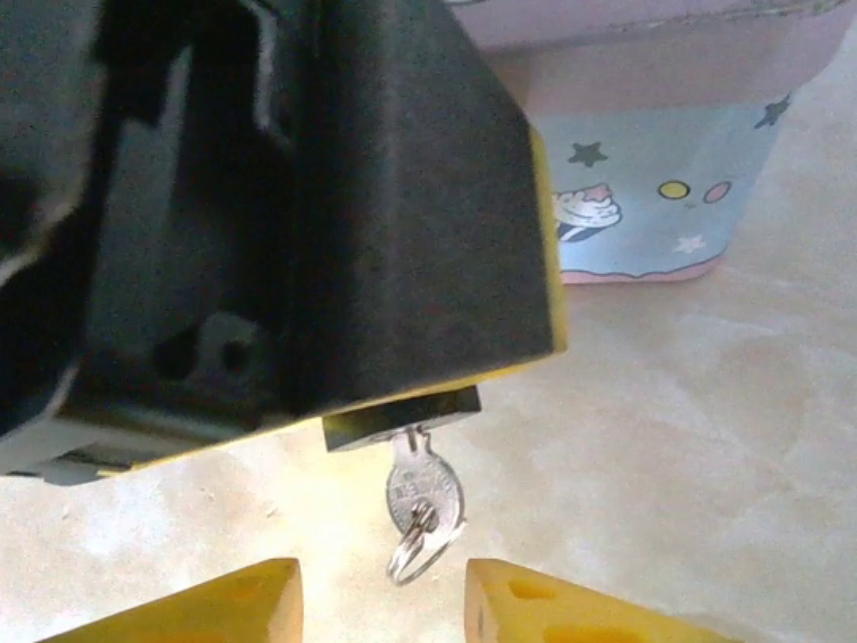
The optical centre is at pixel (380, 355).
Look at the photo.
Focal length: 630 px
Q1. Relative to the gripper's fingertips, what are the x, y and z of the padlock? Camera axes x right, y up, z backward; units millimetres.
A1. [3, 25, -9]

